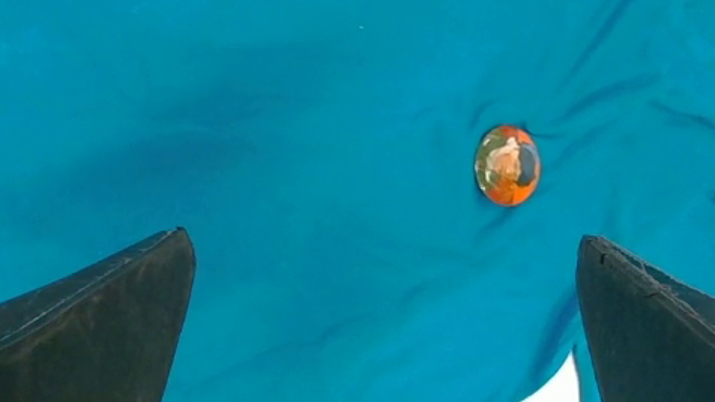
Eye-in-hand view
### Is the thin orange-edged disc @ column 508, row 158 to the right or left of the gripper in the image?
right

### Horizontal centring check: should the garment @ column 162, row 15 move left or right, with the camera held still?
right

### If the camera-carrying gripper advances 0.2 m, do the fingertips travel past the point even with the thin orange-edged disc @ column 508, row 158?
yes

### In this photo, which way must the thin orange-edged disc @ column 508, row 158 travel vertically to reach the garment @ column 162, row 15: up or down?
up

